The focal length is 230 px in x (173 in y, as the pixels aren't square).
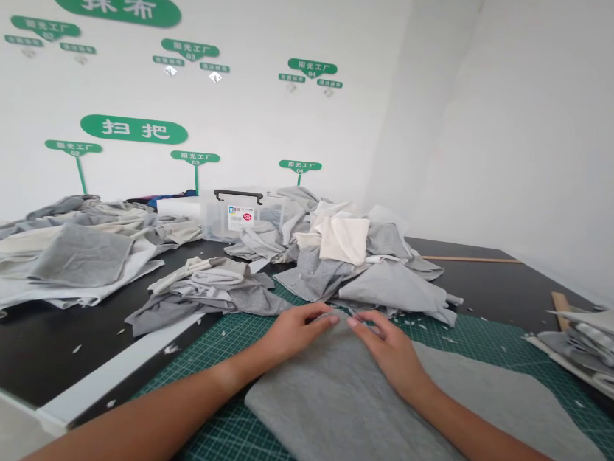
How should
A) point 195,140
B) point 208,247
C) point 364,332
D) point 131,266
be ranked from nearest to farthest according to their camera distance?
point 364,332, point 131,266, point 208,247, point 195,140

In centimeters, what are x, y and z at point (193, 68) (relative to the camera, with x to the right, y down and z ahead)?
(-69.2, -131.2, 131.0)

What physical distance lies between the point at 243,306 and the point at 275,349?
0.18 m

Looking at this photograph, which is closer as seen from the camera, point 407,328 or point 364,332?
point 364,332

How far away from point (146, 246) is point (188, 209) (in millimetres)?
427

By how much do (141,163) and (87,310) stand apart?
1.63 m

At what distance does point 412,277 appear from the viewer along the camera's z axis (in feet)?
1.83

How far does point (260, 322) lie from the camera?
1.541 ft

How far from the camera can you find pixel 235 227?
884mm

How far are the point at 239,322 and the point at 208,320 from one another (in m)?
0.06

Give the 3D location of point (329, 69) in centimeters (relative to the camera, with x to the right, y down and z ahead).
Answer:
(14.2, -136.8, 140.7)

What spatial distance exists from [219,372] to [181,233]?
30.97 inches

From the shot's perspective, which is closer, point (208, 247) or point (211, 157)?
point (208, 247)

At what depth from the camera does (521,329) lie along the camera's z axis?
0.55m

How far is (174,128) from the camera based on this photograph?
59.91 inches

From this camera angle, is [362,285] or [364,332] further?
[362,285]

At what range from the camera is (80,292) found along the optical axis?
48.4cm

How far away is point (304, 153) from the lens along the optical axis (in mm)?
1661

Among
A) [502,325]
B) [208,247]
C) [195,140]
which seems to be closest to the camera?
[502,325]

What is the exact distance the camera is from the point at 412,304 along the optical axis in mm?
507

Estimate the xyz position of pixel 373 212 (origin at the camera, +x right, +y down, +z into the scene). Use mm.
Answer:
(208, -76, 714)

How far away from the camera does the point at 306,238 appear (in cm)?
64.6

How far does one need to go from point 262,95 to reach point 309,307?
5.650ft
